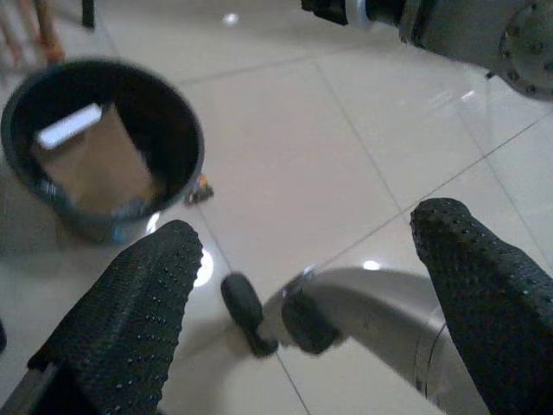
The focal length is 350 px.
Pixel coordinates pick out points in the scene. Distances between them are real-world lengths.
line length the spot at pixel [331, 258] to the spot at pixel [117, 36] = 70.8 centimeters
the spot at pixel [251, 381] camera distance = 68.3 centimeters
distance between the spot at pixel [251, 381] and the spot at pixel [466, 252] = 69.5 centimeters
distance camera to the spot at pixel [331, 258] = 84.4 centimeters
